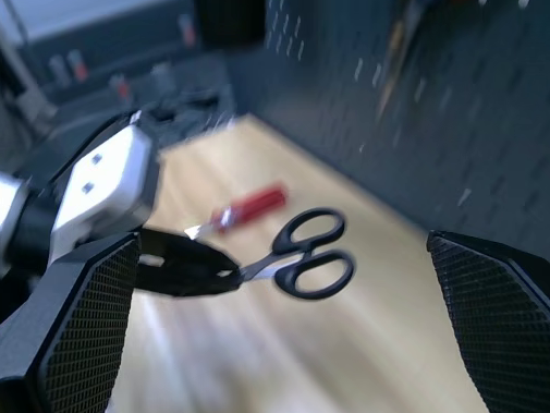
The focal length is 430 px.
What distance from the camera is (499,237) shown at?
0.993 ft

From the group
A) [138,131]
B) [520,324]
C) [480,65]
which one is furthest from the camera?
[480,65]

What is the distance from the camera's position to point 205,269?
0.262m

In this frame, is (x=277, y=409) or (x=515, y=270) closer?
(x=515, y=270)

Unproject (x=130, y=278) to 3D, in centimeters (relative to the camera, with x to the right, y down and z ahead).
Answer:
(-3.3, 1.6, 9.5)

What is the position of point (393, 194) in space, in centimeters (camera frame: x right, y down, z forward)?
(10.7, -1.1, 39.5)

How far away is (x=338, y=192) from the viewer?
438 mm

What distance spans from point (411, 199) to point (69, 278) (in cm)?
34.1

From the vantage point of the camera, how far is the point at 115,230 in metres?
0.178

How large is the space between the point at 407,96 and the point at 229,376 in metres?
0.244

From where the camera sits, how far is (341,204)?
0.420 metres

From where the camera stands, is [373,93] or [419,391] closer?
[419,391]

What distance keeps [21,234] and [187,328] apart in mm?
172

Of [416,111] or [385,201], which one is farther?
[385,201]

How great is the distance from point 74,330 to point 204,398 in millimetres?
256

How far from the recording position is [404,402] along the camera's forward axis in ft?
0.877

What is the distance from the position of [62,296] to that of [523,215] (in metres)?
0.285

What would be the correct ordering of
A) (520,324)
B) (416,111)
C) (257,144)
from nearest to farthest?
1. (520,324)
2. (416,111)
3. (257,144)

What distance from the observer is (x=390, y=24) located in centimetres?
30.8

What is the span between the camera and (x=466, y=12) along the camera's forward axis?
25.2cm

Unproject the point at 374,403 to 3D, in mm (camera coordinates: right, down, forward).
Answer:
(62, 123, 270)

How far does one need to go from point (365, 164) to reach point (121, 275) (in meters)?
0.357

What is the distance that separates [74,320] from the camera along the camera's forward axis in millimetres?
65
